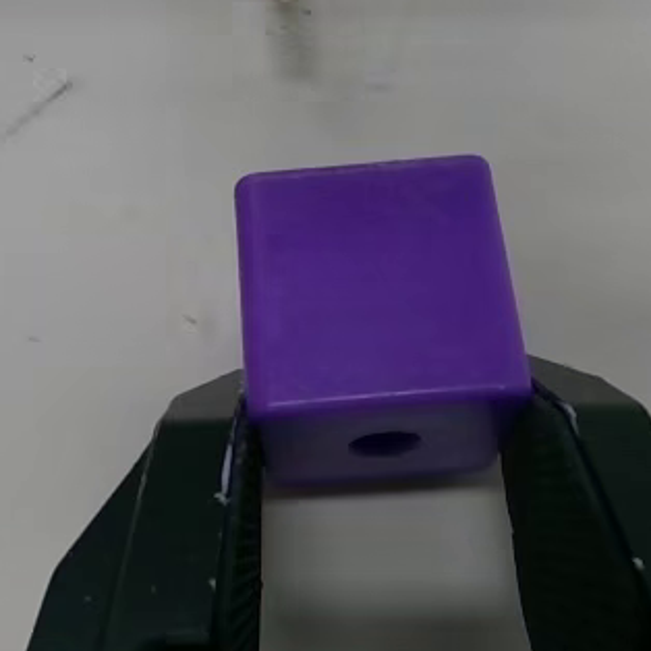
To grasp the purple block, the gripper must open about 3 cm.
